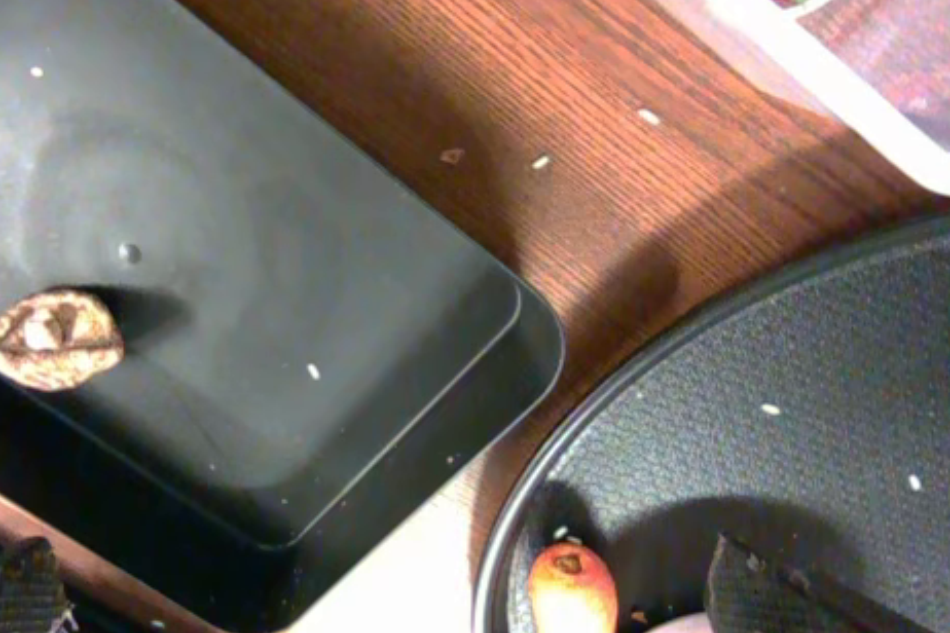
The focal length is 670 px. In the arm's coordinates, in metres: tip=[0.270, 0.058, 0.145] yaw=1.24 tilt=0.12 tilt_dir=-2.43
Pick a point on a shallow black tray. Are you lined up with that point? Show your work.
Shallow black tray: pixel (33, 126)
Where the gripper would land: (432, 266)
Gap right in the picture ~ -0.137 m
Gap up in the picture ~ 0.045 m
Picture right, in the arm's axes = (cos(yaw), sin(yaw)) = (cos(1.24), sin(1.24)) = (0.325, 0.946)
Picture up, in the arm's axes = (-sin(yaw), cos(yaw)) = (-0.946, 0.325)
Move = gap right * picture right + gap up * picture up = -0.137 * (0.325, 0.946) + 0.045 * (-0.946, 0.325) = (-0.087, -0.115) m
Goal = tip + move = (0.270, 0.058) + (-0.087, -0.115) = (0.183, -0.057) m
Distance to move = sqrt((-0.087)**2 + (-0.115)**2) = 0.144 m
Lined up (within 0.02 m)? 0.144 >= 0.02, so no
